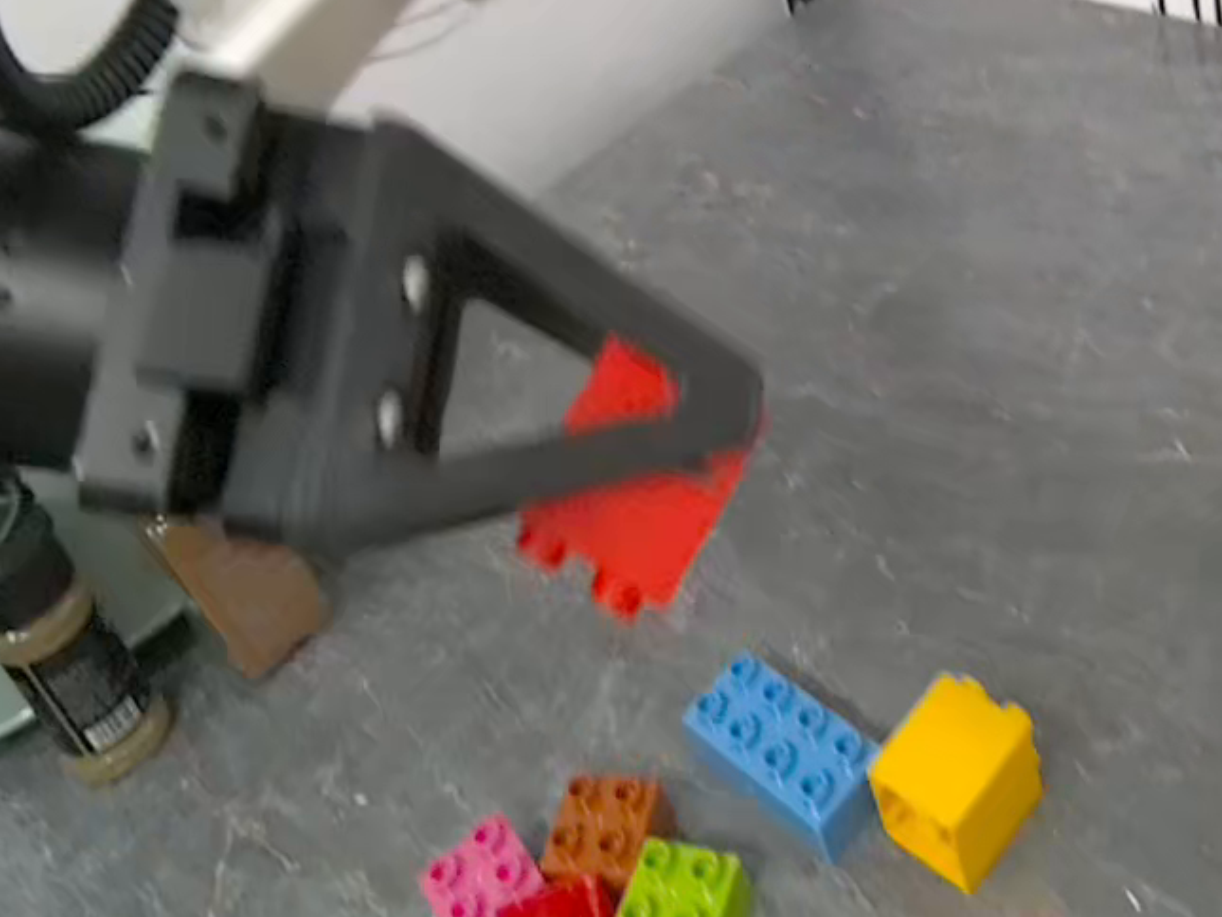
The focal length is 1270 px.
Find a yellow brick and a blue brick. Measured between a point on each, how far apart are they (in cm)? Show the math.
Yellow brick: pixel (955, 770), depth: about 36.4 cm
Blue brick: pixel (792, 753), depth: about 39.3 cm
Difference across the image: about 4.6 cm
Depth difference = 39.3 - 36.4 = 2.9 cm
Total distance = sqrt(difference across the image^2 + depth difference^2) = sqrt(4.6^2 + 2.9^2) = 5.4 cm
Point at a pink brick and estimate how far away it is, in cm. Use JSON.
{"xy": [489, 872], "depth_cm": 39.2}
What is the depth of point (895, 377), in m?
0.55
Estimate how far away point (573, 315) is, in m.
0.23
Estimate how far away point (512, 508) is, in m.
0.21
